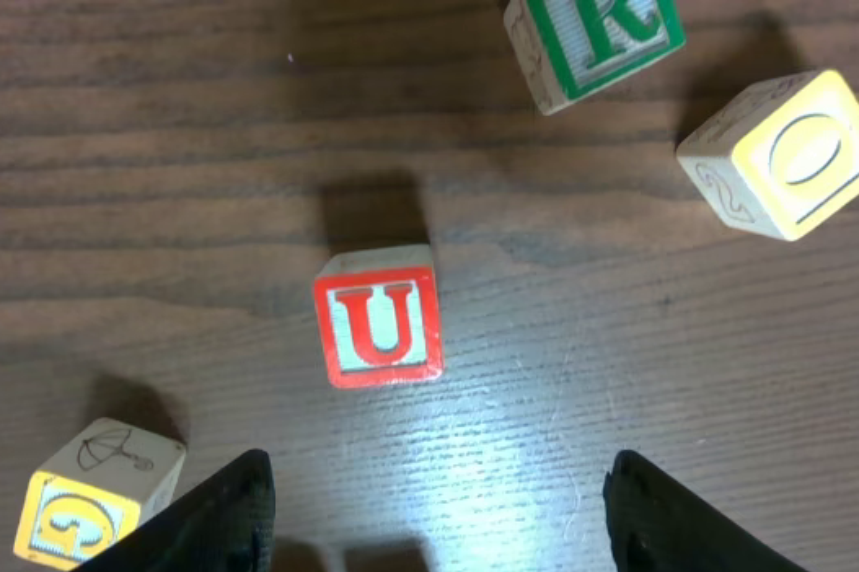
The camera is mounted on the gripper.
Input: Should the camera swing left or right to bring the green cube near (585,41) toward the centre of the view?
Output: Right.
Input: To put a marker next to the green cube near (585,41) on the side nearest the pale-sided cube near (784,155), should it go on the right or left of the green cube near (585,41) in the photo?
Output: Right.
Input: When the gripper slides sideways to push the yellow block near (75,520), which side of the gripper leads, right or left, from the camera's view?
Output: Left.
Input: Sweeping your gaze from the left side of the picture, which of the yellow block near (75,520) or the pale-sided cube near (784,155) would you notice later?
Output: The pale-sided cube.
